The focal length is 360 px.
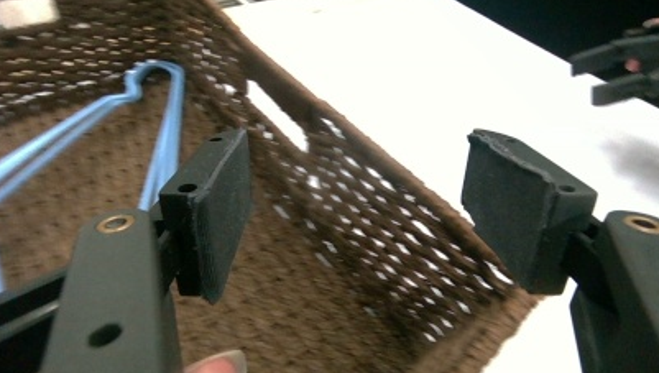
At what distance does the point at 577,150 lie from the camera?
41.4 centimetres

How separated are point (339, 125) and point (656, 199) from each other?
15.49 inches

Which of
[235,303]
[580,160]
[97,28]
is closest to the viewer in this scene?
[235,303]

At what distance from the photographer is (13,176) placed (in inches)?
10.71

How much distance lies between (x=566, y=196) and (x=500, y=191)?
0.068 feet

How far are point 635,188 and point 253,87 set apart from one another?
0.420 m

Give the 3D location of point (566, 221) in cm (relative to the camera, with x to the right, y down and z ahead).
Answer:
(5.1, 0.7, 7.6)

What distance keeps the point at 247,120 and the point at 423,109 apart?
225mm

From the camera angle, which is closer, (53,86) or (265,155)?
(265,155)

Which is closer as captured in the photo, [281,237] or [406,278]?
[406,278]

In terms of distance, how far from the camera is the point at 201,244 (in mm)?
79

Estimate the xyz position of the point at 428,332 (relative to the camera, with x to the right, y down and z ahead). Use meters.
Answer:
(0.058, 0.086, 0.209)

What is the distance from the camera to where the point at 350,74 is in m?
0.442

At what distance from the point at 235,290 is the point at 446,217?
0.152m

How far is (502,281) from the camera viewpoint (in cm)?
15.3

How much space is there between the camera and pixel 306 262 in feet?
0.867

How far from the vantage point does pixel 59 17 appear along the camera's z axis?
0.960 ft

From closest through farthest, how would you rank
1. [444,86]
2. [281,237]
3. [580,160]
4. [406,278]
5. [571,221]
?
1. [571,221]
2. [406,278]
3. [281,237]
4. [580,160]
5. [444,86]

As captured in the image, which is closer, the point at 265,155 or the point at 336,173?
the point at 336,173

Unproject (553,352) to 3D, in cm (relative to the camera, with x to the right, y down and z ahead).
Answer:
(16.0, 11.9, 25.1)

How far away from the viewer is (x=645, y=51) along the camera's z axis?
36.3cm

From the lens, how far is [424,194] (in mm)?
173

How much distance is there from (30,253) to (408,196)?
0.248 meters
